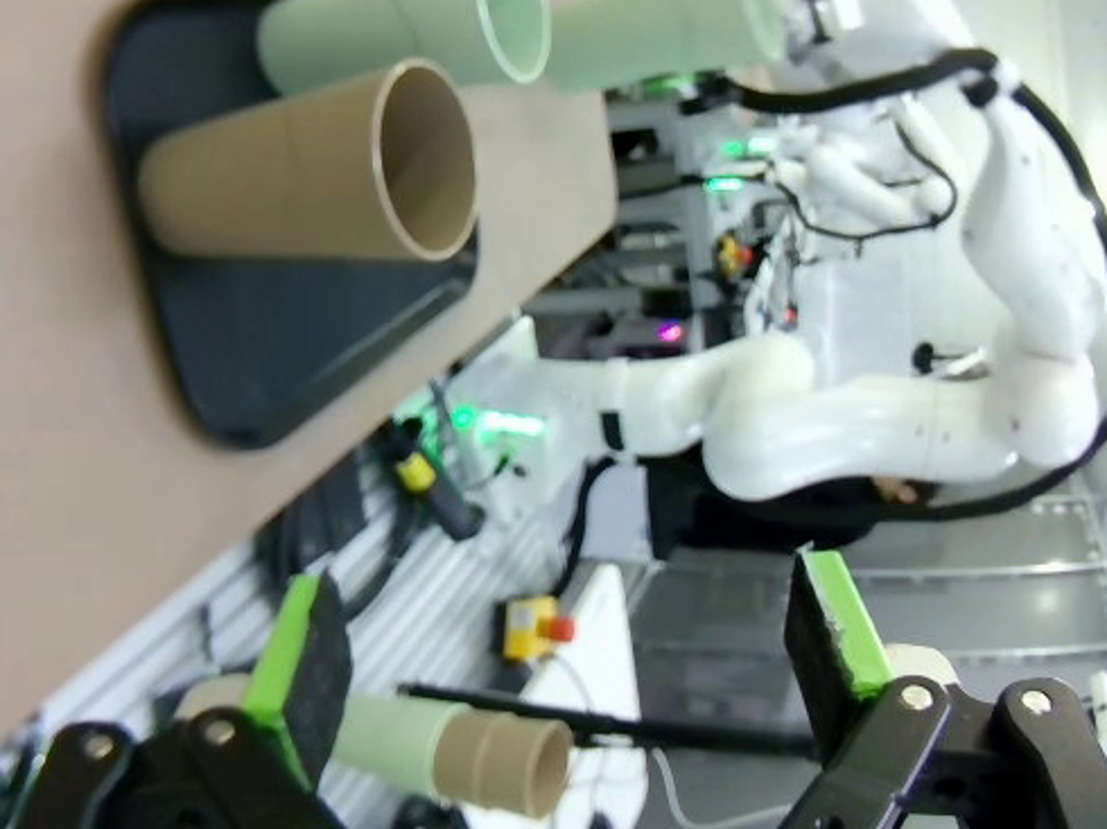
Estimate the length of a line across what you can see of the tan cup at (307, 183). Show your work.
Real size ~ 7.1 cm
Opposite edges: (307, 93), (307, 256)
Size in pixels = 256 - 93 = 163 px
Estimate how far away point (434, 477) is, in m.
0.833
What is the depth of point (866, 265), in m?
2.341
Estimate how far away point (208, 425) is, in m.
0.419
